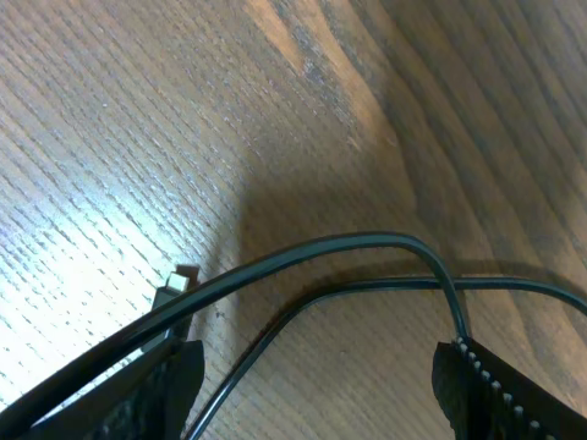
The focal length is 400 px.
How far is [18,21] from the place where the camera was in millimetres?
120

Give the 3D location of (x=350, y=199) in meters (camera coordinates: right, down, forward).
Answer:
(0.020, -0.007, 0.135)

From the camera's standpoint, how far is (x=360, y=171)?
134 mm

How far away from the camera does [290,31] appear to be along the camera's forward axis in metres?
0.13

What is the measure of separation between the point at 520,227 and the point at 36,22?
0.564ft

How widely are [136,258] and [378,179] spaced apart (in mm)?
84

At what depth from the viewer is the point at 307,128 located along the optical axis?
131mm

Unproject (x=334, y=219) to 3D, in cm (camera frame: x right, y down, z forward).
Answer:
(1.4, 0.0, 13.5)

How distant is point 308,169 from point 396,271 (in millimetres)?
48

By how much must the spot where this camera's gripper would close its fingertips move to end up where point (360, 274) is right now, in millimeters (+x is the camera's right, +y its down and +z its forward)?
(18, -15, 43)

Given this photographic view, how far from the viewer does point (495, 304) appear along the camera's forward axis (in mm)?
144

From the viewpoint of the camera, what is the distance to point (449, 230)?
13.9 centimetres

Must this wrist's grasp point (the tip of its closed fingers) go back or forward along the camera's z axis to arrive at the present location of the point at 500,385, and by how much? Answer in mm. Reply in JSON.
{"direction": "back", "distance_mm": 27}

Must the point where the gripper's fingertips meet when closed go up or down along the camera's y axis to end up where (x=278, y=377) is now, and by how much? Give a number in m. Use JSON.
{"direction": "down", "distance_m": 0.021}

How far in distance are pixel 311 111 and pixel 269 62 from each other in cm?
2.0

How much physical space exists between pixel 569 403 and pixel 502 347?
0.04 metres

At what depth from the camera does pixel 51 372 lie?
0.431 ft

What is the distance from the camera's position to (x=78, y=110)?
0.12 metres

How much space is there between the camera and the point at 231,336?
0.445 ft

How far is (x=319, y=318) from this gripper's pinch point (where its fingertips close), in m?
0.04

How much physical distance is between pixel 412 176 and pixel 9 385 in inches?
5.81

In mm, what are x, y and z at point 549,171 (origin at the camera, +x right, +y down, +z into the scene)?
(96, -18, 141)
